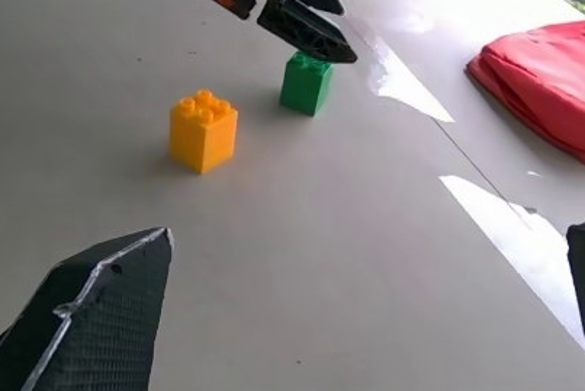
<question>From the viewpoint of someone looking back toward the camera, is the yellow cube near (203,121) left of the green cube near (307,82)?</question>
<answer>No</answer>
<question>After a horizontal flip of the picture, which one should I tell a viewer is the rightmost, the green cube near (307,82) or the yellow cube near (203,121)?</question>
<answer>The yellow cube</answer>
